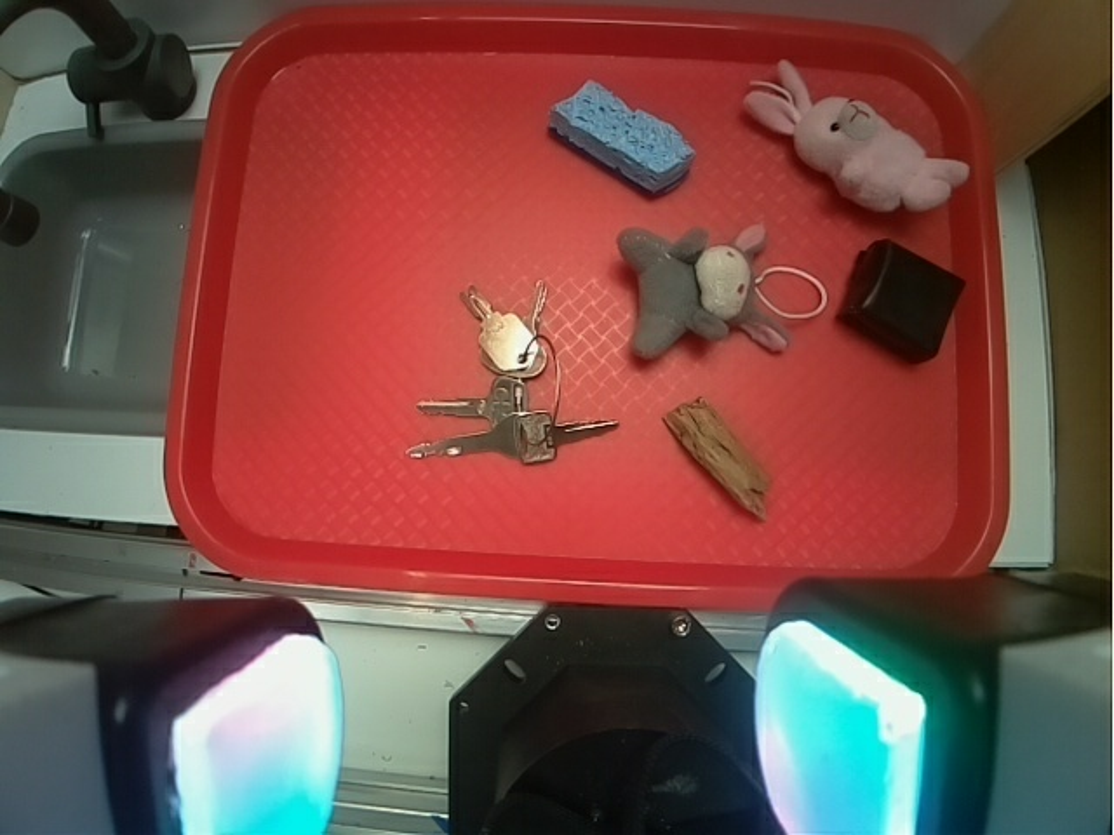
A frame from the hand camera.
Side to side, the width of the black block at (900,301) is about 5.0 cm.
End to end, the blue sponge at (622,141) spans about 7.3 cm.
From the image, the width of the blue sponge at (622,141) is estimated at 3.2 cm.
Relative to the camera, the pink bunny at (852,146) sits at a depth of 26.4 cm.
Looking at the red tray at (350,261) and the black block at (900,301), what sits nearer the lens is the black block.
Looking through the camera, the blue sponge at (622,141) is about 28.2 cm away.
